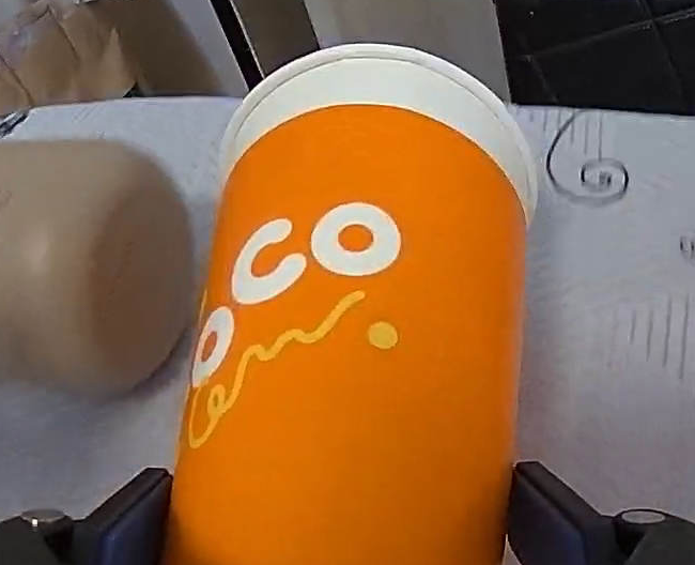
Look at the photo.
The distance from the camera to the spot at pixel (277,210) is 0.141 m.
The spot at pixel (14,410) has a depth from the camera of 0.250 m.
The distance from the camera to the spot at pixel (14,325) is 0.203 m.
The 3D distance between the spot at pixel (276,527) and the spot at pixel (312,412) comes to 0.018 m.
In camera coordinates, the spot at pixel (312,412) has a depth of 0.118 m.
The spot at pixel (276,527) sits 0.111 m from the camera.
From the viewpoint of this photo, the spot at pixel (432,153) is 0.146 m away.
